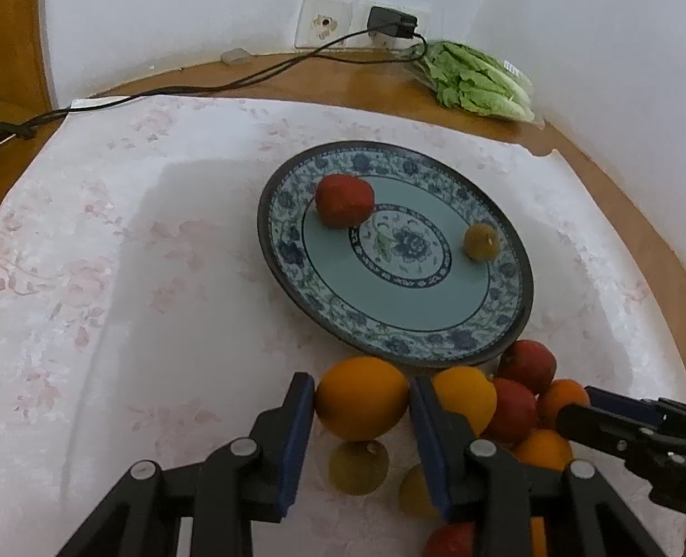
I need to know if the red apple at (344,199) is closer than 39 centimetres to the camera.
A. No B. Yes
B.
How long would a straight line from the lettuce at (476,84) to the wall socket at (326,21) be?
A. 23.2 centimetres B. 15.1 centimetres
A.
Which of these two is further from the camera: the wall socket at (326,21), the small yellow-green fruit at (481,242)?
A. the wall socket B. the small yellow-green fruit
A.
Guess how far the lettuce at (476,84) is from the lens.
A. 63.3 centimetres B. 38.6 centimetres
B.
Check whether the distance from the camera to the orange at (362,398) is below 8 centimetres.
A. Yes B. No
B.
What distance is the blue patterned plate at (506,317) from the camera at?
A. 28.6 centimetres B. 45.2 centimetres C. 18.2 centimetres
C.
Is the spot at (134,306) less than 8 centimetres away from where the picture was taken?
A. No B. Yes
A.
